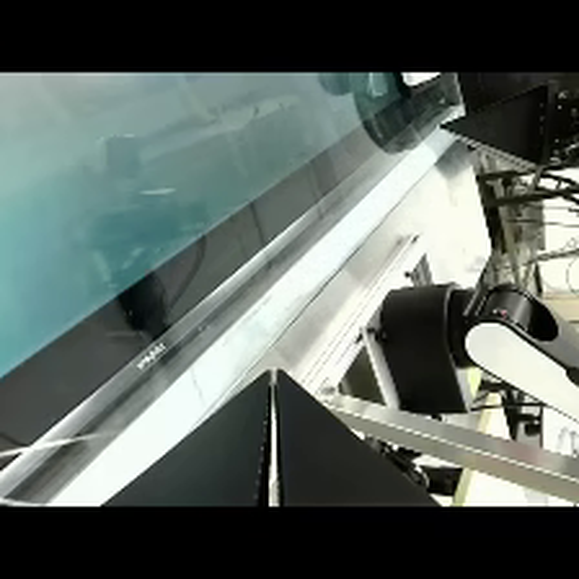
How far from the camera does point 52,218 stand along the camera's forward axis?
0.369m

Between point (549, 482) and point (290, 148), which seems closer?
point (549, 482)

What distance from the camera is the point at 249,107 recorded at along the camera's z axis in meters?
0.546

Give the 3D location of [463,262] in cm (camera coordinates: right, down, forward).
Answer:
(31.5, -6.0, 101.0)

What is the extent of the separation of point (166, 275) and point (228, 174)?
0.117m

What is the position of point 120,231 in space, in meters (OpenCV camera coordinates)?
(-0.099, -0.045, 0.412)

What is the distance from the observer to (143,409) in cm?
40.1

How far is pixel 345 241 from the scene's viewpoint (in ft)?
2.131

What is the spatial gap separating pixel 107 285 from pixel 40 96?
120mm

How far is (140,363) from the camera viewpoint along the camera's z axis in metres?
0.417

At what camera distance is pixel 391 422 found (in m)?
0.461

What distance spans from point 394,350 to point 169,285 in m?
0.285

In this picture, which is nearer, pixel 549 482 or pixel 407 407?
pixel 549 482

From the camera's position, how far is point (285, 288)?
0.543 m

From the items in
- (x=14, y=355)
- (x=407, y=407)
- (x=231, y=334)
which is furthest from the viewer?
(x=407, y=407)

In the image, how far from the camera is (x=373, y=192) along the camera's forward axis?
721 millimetres

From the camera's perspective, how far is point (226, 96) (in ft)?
1.703

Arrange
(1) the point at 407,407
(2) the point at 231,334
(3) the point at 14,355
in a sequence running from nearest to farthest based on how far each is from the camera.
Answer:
(3) the point at 14,355
(2) the point at 231,334
(1) the point at 407,407

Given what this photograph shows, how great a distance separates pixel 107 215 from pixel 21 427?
0.143 metres

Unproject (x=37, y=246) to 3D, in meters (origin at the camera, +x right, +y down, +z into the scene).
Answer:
(-0.135, -0.030, 0.359)

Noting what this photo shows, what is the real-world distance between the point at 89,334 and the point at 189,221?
0.423 feet

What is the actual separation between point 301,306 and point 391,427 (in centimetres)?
14.7

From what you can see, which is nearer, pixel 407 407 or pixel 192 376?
pixel 192 376
